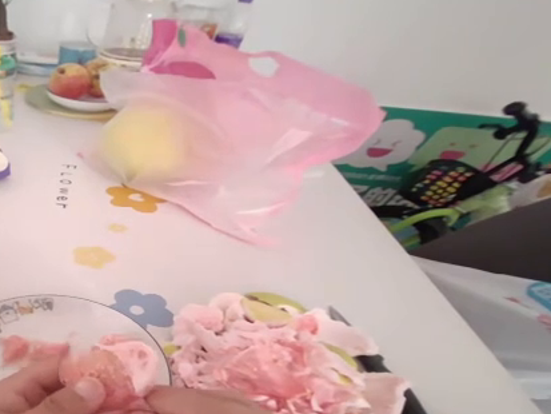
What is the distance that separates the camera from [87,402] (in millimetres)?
180

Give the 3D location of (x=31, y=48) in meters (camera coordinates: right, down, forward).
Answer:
(-0.576, -0.560, 1.077)

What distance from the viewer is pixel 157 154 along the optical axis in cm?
58.7

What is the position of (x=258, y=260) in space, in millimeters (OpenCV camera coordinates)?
(-11, 85, 592)

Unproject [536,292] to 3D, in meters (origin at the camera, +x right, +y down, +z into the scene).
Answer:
(0.371, 0.191, 0.897)

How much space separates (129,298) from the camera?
0.445m

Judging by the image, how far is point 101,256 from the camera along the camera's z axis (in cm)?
49.4

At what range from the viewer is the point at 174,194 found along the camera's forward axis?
59.6cm

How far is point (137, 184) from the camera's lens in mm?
609

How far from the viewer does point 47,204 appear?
1.820ft

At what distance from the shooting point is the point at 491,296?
89.8 centimetres

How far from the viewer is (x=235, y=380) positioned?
337 millimetres
